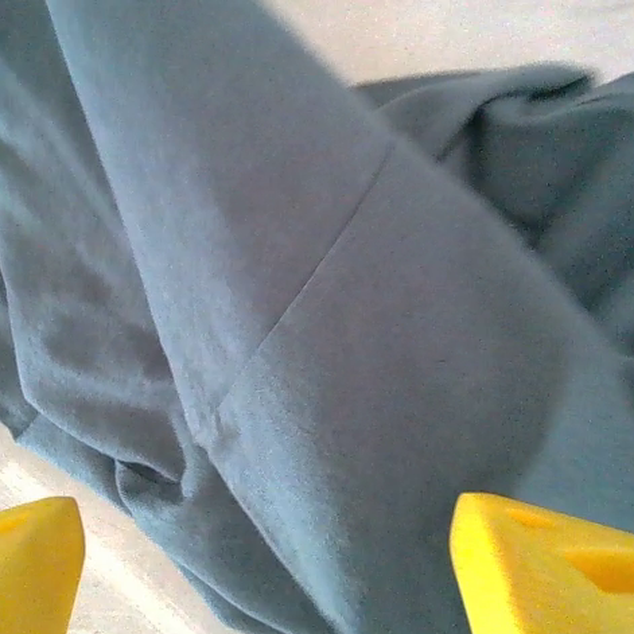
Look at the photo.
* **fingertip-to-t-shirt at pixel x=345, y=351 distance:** 5.1 centimetres.
